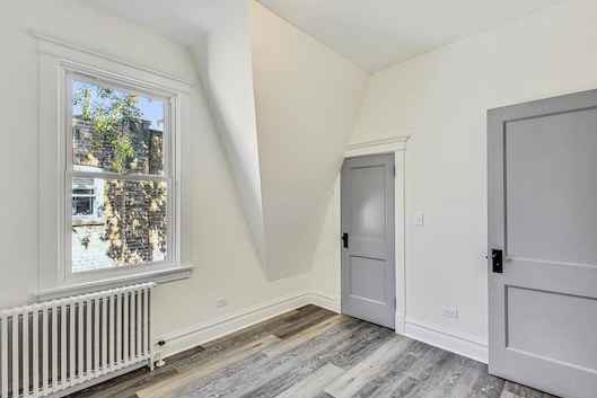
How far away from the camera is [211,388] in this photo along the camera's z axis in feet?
6.76

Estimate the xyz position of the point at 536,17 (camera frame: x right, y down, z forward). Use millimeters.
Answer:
(1733, -1322, 2152)

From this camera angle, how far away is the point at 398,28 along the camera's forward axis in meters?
2.36

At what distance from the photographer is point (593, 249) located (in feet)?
6.14

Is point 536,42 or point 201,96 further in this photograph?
point 201,96

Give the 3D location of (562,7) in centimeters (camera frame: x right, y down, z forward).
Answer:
(183, -133, 205)

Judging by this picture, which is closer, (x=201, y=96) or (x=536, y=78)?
(x=536, y=78)

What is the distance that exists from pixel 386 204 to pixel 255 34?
1.97m

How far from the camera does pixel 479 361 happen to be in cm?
238

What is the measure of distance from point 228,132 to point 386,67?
5.69 ft

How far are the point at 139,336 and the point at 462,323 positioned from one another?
2634 millimetres

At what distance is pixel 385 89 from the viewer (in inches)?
120

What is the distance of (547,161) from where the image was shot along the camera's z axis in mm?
2028

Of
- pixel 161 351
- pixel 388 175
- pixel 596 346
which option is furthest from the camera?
pixel 388 175

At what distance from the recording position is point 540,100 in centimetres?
205

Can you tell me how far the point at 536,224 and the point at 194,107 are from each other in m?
2.87

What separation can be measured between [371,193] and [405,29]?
1524 mm

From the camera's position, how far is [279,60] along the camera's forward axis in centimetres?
230

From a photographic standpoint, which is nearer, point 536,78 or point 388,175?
point 536,78

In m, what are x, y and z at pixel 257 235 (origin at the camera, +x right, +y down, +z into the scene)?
(-0.43, 0.38, 3.05)

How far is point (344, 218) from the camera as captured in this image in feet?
11.2

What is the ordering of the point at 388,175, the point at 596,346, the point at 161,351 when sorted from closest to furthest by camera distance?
the point at 596,346, the point at 161,351, the point at 388,175

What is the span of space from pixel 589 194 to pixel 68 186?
3474 mm
